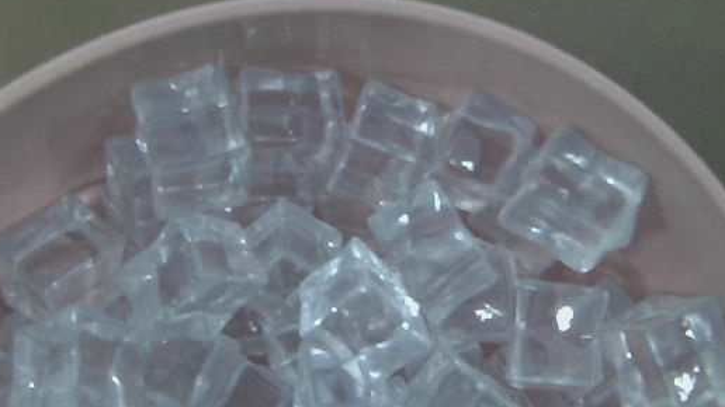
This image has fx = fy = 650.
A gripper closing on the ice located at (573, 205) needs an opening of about 3 cm.
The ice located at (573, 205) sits 15 cm from the camera.
